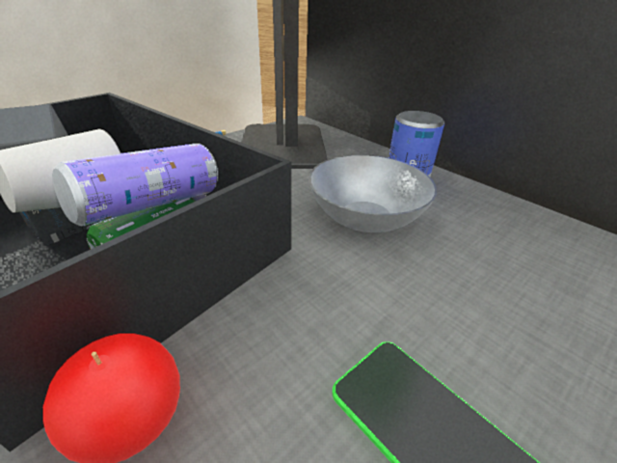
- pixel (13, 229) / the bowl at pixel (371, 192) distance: 19.6 inches.
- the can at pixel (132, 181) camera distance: 11.3 inches.
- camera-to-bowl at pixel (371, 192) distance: 20.9 inches.
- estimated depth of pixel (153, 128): 19.8 inches.
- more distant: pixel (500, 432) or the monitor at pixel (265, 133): The monitor at pixel (265, 133).
